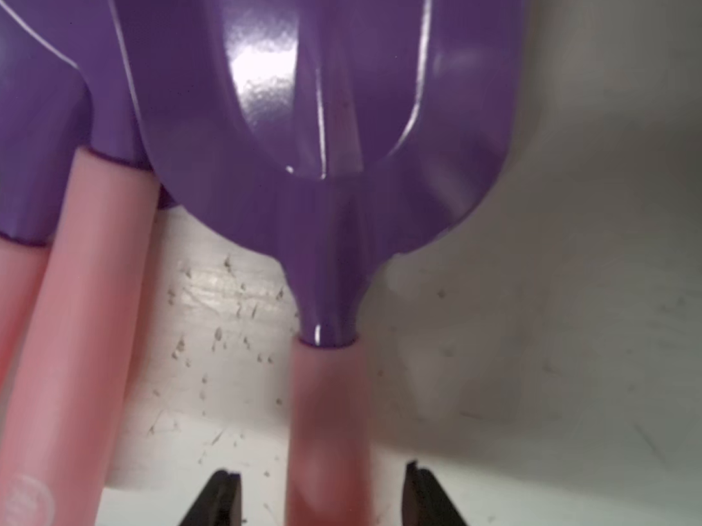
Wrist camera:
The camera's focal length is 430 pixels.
In the camera image, with column numbers increasing leftward, does the purple-bladed shovel at (x=12, y=92) have a larger or smaller column number than the gripper? Answer: larger
For a grab at the centre of this view, which way would the grab be too far relative to the purple-bladed shovel at (x=12, y=92), right or left? Answer: right
